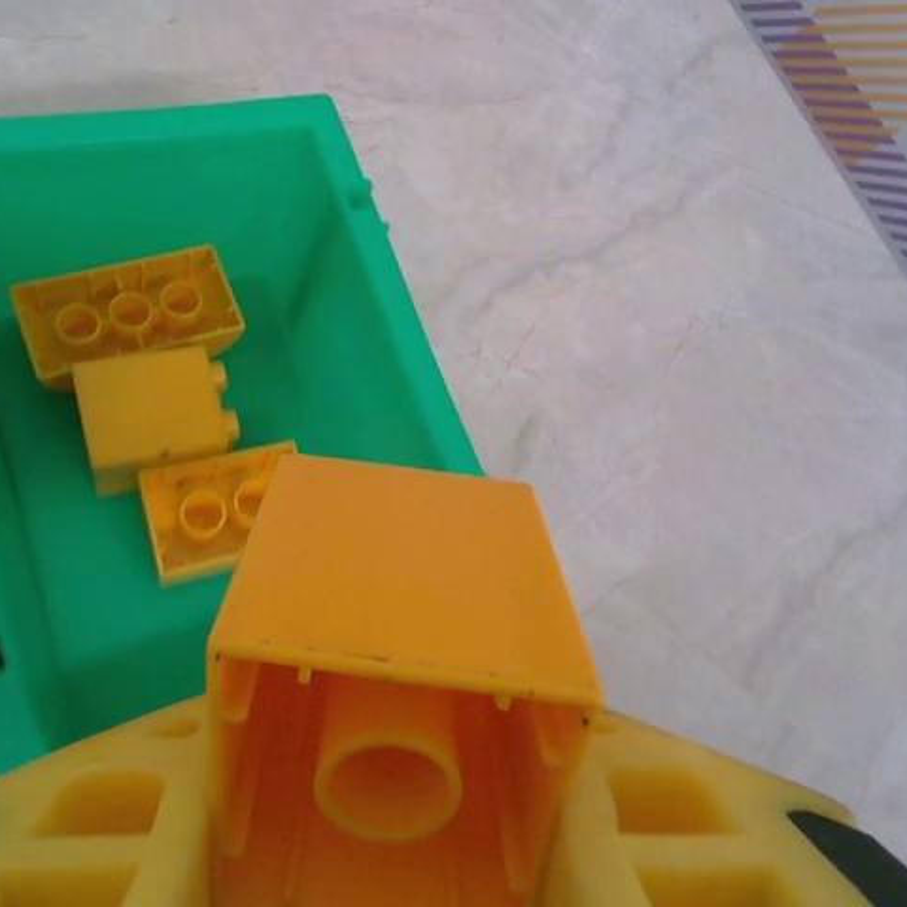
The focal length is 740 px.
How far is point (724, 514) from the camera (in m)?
0.298
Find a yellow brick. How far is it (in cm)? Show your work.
Position in the image: (150, 405)
Edges: (83, 431), (220, 402)
Span in pixels = sqrt((220 - 83)^2 + (431 - 402)^2) = 140 px
Actual span ≈ 3.9 cm
Distance from the camera = focal length * actual span / span in pixels = 740 * 3.9 / 140 = 20.6 cm
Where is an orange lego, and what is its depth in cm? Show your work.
Position in the image: (163, 301)
Edges: (26, 340), (232, 293)
Span in pixels = sqrt((232 - 26)^2 + (340 - 293)^2) = 211 px
Actual span ≈ 6.4 cm
Distance from the camera = focal length * actual span / span in pixels = 740 * 6.4 / 211 = 22.4 cm
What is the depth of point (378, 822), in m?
0.073
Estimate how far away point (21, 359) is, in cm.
23.4
